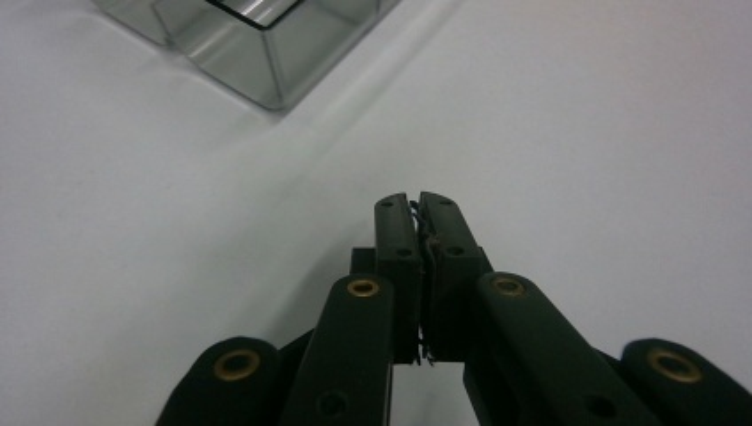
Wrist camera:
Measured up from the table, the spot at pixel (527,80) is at 0.0 cm.
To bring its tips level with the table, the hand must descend 2.2 cm.
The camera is 12.8 cm above the table.
